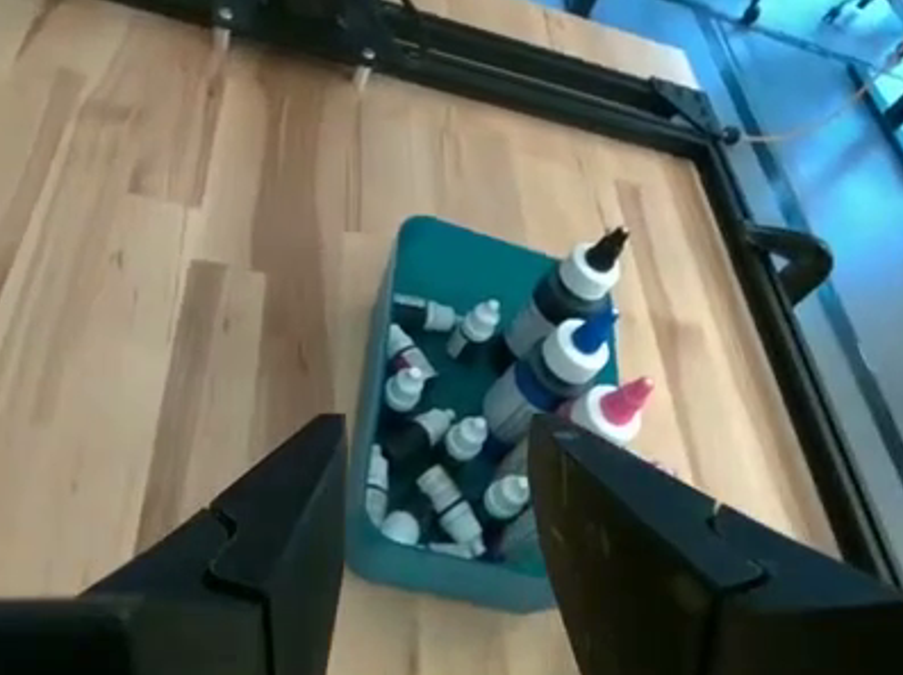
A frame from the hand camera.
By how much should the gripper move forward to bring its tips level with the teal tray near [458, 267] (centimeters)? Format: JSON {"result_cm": 30.9}
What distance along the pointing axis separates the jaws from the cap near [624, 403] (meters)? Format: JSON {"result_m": 0.181}
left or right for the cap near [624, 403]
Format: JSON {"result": "right"}
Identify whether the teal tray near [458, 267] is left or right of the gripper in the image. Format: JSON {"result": "right"}
